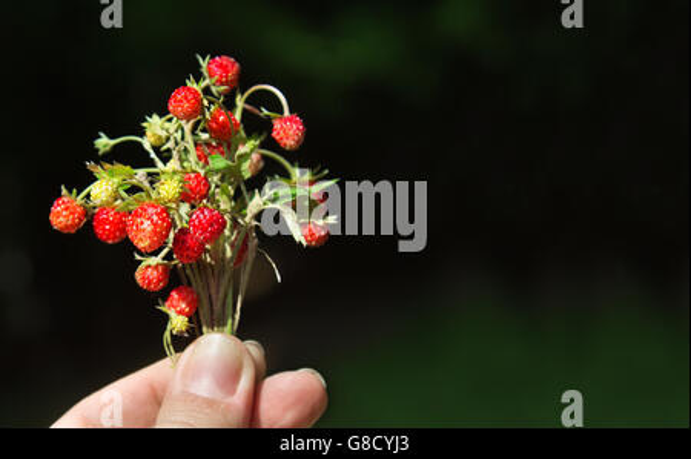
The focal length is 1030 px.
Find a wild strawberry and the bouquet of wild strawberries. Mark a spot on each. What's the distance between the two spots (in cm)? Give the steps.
Wild strawberry: pixel (149, 226), depth ≈ 26.8 cm
Bouquet of wild strawberries: pixel (198, 200), depth ≈ 27.8 cm
Gap in the image plane ≈ 1.3 cm
Depth gap = 27.8 − 26.8 = 1.0 cm
Straight-line distance = √(gap in the image plane² + depth gap²) = √(1.3² + 1.0²) = 1.6 cm
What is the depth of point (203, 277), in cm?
29.5
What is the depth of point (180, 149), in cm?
28.9
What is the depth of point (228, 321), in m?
0.294
